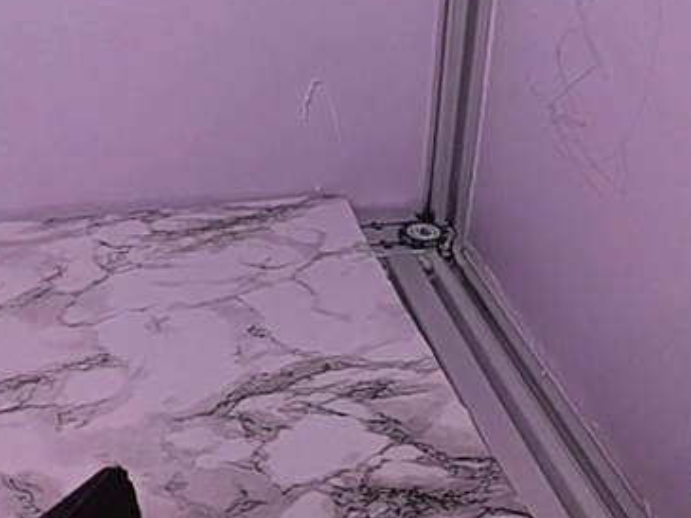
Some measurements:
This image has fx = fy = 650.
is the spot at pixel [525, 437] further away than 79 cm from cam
No.

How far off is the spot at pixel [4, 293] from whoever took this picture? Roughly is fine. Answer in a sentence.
The depth of the spot at pixel [4, 293] is 39 cm.

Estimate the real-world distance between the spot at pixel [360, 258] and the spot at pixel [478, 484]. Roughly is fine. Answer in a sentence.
Measured in 3D, the distance from the spot at pixel [360, 258] to the spot at pixel [478, 484] is 20 cm.

